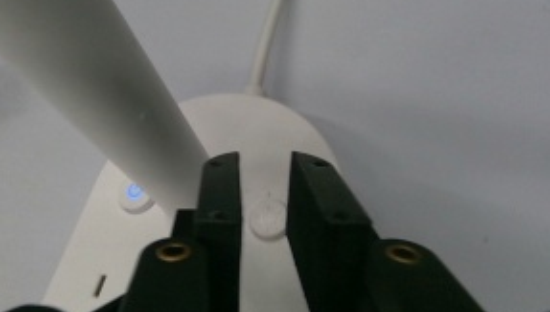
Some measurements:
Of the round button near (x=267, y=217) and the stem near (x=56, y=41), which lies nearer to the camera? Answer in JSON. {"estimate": "stem"}
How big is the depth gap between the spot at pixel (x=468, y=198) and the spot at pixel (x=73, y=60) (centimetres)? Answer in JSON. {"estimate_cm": 10.1}
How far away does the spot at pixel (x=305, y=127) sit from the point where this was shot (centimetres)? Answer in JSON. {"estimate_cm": 15.8}
